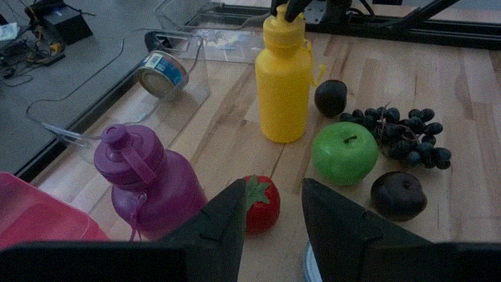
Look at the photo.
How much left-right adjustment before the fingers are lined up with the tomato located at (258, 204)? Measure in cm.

0.4 centimetres left or so.

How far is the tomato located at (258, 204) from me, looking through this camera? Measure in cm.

It's 27.4 centimetres away.

